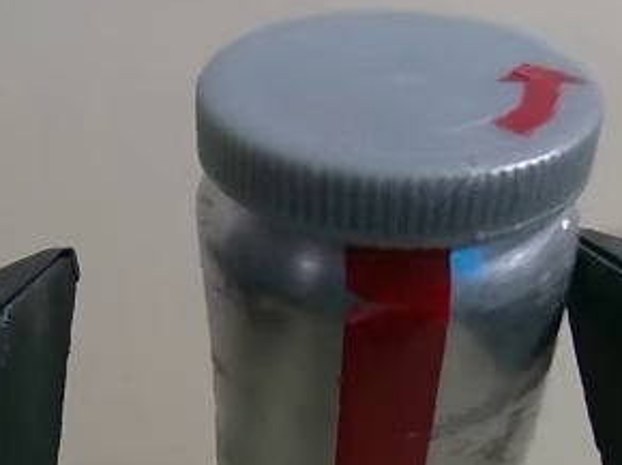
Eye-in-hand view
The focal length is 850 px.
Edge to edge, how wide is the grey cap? Around 44 mm
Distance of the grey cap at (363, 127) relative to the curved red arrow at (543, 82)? Around 24 mm
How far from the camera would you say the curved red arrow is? Around 99 mm
